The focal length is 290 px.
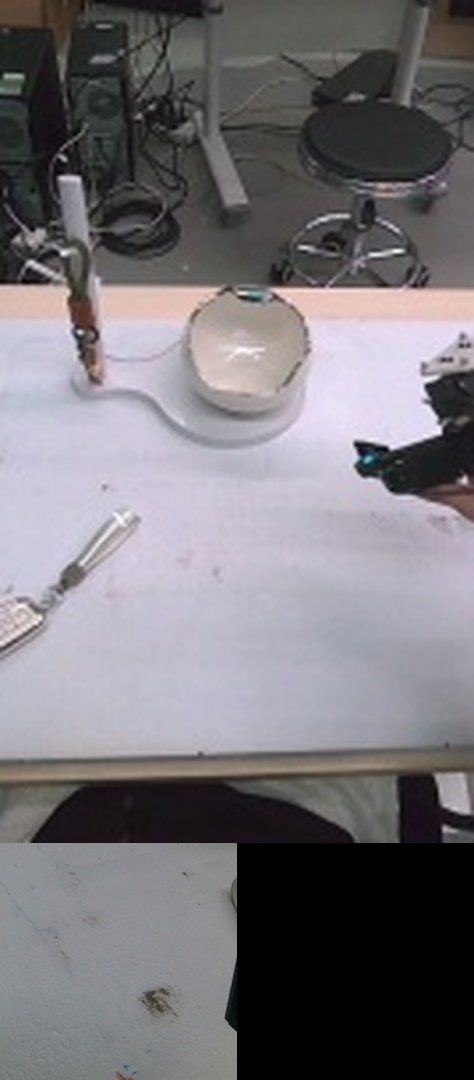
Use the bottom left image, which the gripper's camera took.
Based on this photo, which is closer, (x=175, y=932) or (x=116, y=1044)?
(x=116, y=1044)

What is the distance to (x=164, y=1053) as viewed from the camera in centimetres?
16.8

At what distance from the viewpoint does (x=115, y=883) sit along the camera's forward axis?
0.252 metres

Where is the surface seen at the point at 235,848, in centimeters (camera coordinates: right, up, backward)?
(13.5, 13.4, -36.9)

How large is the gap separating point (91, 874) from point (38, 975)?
120 mm

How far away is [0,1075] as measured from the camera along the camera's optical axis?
130mm

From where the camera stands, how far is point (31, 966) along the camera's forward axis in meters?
0.173

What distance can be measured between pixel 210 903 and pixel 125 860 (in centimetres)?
8.7

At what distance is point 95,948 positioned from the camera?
0.651 feet

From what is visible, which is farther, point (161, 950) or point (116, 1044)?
point (161, 950)

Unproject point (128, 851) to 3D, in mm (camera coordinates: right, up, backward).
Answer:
(9, 111, -294)

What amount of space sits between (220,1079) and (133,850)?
0.725 ft

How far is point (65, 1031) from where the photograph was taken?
155 mm

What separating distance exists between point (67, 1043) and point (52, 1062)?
1.3 centimetres

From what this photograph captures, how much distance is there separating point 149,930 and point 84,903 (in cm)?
5.4

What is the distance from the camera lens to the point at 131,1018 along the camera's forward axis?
0.573 ft

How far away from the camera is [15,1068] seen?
0.440 feet

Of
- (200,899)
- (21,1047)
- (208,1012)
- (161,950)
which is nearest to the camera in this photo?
(21,1047)

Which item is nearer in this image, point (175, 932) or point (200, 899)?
point (175, 932)

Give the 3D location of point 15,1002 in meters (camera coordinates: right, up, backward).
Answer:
(-0.057, -0.023, -0.154)

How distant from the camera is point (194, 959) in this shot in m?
0.223

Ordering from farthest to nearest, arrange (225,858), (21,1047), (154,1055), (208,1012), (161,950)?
(225,858) > (161,950) > (208,1012) > (154,1055) > (21,1047)
